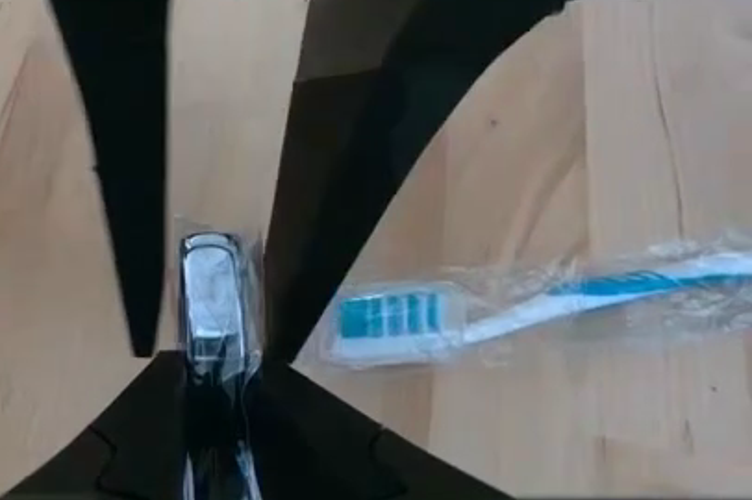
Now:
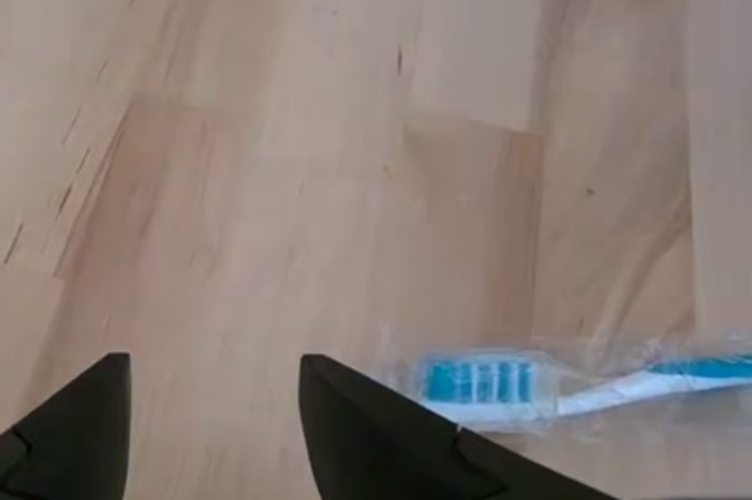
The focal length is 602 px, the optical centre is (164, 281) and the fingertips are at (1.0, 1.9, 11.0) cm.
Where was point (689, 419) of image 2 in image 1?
[583, 335]
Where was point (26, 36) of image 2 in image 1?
out of view
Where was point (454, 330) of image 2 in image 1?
[367, 266]
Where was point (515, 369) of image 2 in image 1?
[424, 300]
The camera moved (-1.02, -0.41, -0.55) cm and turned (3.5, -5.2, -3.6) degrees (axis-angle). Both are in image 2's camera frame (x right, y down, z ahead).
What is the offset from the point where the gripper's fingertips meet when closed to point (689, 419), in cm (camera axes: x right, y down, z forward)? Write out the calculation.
In image 1: (583, 335)
Lens distortion: small
Without the rotation = (583, 335) rotated by (-3.5, 5.2, 3.6) degrees = (668, 408)
Parallax in x = 668 − 689 = -21 px
Pixels from centre = 668 − 164 = 504 px
Depth = (focal length × move right − pixels from centre × move ahead) / parallax = (602 × (-1.02) − 504 × (-0.55)) / (-21) = (-614.04 − (-277.2)) / (-21) = -336.84 / (-21) = 16.0 cm
Right of the camera ≈ 14.2 cm
Down from the camera ≈ 3.7 cm
Offset = (right, down, depth) − fingertips = (14.2, 3.7, 16.0) − (1.0, 1.9, 11.0) = (13.2, 1.8, 5.0) cm
Between the fingers? no
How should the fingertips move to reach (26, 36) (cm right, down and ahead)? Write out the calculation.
In image 1: out of view, so can't triangulate
Estimated depth ≈ 22.1 cm
Right of the camera = (x − centre x) × depth / focal length = (26 − 164) × 22.1 / 602 = -5.1 cm
Down from the camera = (y − centre y) × depth / focal length = (36 − 281) × 22.1 / 602 = -9.0 cm
Offset = (right, down, depth) − fingertips = (-5.1, -9.0, 22.1) − (1.0, 1.9, 11.0) = (-6.1, -10.9, 11.1) cm
Between the fingers? no
